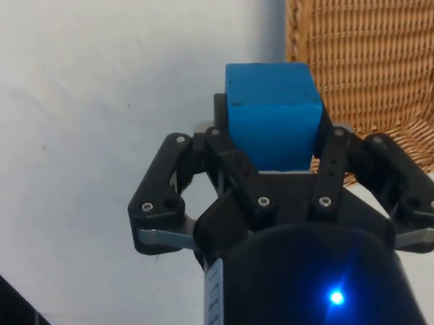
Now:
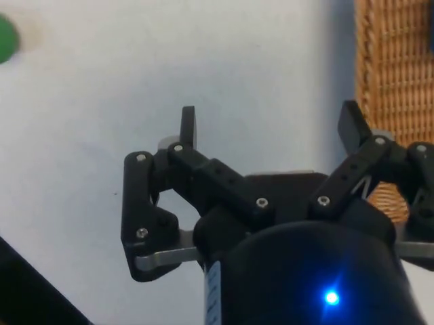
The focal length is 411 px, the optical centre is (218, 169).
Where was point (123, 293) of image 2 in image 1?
[54, 261]
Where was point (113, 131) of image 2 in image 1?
[40, 73]
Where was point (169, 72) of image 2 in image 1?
[100, 9]
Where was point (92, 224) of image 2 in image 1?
[19, 181]
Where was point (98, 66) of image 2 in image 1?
out of view
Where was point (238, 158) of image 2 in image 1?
[175, 111]
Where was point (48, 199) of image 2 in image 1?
out of view
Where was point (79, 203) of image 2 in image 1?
[4, 156]
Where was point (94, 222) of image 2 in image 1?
[21, 178]
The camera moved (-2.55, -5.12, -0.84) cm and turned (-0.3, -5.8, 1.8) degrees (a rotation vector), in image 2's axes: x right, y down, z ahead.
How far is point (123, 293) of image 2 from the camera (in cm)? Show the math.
Same point in image 1: (54, 261)
Lens distortion: small
With the camera's turn undone = (54, 261) rotated by (0.3, 5.8, -1.8) degrees = (103, 260)
Shift in y = 260 − 293 = -33 px
Pixels from centre = 260 − 169 = 91 px
Depth = (focal length × move down − pixels from centre × move ahead) ÷ shift = (411 × (-5.12) − 91 × (-0.84)) ÷ (-33) = (-2104.32 − (-76.44)) ÷ (-33) = -2027.88 ÷ (-33) = 61.5 cm
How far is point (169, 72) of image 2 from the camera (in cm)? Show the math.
Same point in image 1: (100, 9)
Lens distortion: small
With the camera's turn undone = (100, 9) rotated by (0.3, 5.8, -1.8) degrees = (139, 13)
Shift in y = 13 − 72 = -59 px
Pixels from centre = 13 − 169 = -156 px
Depth = (focal length × move down − pixels from centre × move ahead) ÷ shift = (411 × (-5.12) − (-156) × (-0.84)) ÷ (-59) = (-2104.32 − 131.04) ÷ (-59) = -2235.36 ÷ (-59) = 37.9 cm
